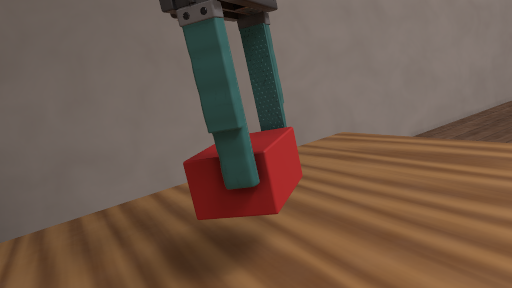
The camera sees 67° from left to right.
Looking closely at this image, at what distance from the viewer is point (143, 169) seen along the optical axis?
8.673ft

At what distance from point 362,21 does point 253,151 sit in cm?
337.1

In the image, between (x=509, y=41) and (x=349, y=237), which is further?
(x=509, y=41)

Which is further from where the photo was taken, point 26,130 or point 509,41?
point 509,41

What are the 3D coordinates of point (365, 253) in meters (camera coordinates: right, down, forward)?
(0.093, 0.093, 0.330)

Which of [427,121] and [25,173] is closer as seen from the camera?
[25,173]

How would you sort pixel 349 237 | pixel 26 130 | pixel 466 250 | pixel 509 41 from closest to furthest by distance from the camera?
1. pixel 466 250
2. pixel 349 237
3. pixel 26 130
4. pixel 509 41

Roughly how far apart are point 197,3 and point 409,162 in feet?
1.326

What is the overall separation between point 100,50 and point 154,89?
41.0cm

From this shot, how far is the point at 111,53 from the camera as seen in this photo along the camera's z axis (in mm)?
2505

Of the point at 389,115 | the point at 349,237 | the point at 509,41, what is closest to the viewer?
the point at 349,237

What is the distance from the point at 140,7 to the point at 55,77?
702 millimetres

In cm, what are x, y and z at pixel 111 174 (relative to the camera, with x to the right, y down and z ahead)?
(-95.0, 20.0, 255.7)

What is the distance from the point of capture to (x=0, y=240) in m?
2.314

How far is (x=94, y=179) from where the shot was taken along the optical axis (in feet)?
8.250

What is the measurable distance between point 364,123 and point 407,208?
3153 millimetres

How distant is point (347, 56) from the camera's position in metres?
3.308

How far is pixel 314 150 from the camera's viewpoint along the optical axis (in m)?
0.743

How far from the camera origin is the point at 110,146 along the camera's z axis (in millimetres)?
2542

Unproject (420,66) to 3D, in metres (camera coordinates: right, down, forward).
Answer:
(1.556, -0.733, 3.680)

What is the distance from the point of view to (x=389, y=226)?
0.369 m

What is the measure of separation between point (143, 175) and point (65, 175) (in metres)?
0.477

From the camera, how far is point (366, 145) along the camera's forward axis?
69.3 cm
